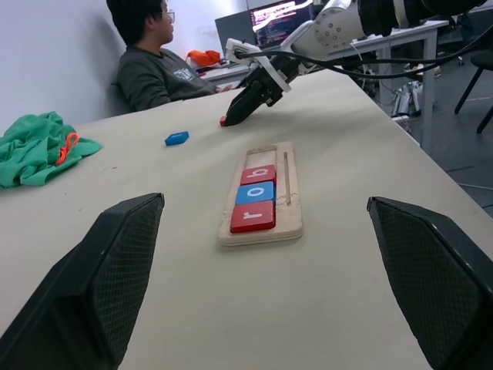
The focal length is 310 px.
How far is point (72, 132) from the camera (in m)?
0.544
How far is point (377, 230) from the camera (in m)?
0.098
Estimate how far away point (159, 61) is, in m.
1.096
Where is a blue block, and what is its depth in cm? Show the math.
Position in the image: (260, 192)
Endpoints: (237, 193), (274, 192)
Size in the image = √((274 - 237)² + (193 - 192)²) = 37 px
Actual size ≈ 3.1 cm
Distance = focal length · actual size / size in the image = 310 · 3.1 / 37 = 26.0 cm
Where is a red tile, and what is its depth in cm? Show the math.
Position in the image: (254, 216)
Endpoints: (232, 220), (274, 214)
Size in the image = √((274 - 232)² + (220 - 214)²) = 42 px
Actual size ≈ 3.0 cm
Distance = focal length · actual size / size in the image = 310 · 3.0 / 42 = 22.1 cm
